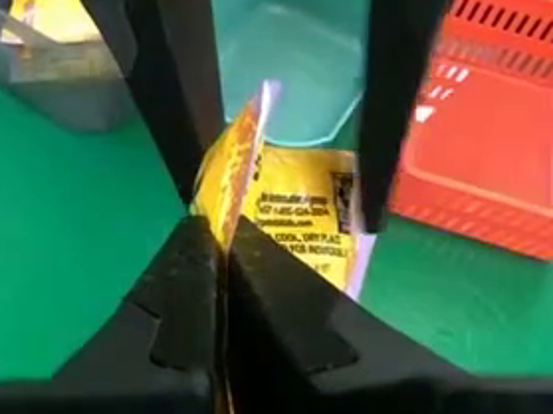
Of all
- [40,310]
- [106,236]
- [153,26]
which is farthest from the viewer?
[106,236]

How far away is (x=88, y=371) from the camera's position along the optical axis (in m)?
0.059

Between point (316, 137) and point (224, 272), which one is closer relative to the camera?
point (224, 272)

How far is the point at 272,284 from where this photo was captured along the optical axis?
0.081 metres

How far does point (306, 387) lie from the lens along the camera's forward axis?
6.3cm

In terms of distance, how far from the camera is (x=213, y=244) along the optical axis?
0.309ft

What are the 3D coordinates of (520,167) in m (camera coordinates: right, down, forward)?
(0.134, -0.024, 0.398)

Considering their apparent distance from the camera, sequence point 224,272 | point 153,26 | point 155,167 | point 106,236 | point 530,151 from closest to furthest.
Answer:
point 224,272 → point 153,26 → point 106,236 → point 155,167 → point 530,151

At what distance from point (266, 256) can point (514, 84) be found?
38.0 centimetres

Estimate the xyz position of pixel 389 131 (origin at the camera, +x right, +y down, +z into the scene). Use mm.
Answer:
(19, -13, 115)

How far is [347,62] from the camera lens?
1.359ft

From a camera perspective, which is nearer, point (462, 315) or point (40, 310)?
point (40, 310)

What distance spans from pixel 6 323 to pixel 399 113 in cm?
24.2

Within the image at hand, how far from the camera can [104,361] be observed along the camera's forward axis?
0.062 meters

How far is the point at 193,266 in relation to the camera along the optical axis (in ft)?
0.278

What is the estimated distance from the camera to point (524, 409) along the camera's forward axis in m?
0.038

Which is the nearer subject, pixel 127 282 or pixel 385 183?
pixel 385 183

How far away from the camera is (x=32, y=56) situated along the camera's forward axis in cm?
31.2

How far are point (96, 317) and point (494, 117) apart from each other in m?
0.263

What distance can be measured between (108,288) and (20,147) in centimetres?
9.8

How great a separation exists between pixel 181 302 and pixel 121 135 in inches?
11.70

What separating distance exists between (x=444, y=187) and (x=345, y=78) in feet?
0.386

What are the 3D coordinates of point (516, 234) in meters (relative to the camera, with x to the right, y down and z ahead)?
(0.114, 0.012, 0.348)
